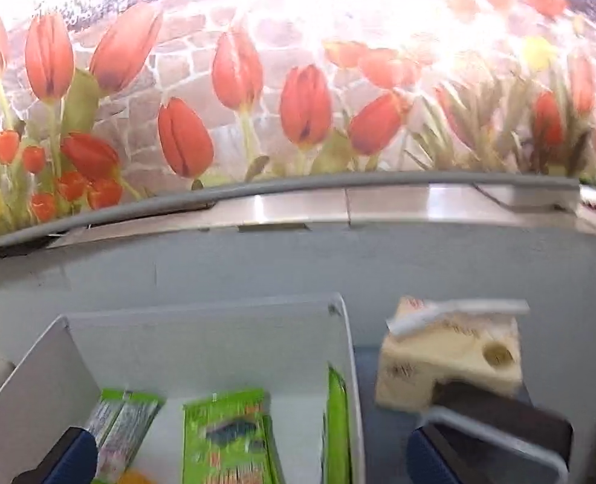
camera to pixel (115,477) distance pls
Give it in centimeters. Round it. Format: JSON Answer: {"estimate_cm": 25}
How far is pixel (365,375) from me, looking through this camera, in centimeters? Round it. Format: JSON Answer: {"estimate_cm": 39}
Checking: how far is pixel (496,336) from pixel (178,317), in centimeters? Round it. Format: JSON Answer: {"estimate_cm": 30}
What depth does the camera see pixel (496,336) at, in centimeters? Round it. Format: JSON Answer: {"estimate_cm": 30}
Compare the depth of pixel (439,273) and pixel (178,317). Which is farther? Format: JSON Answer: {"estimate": "pixel (439,273)"}
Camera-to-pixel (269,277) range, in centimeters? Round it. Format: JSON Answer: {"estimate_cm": 50}
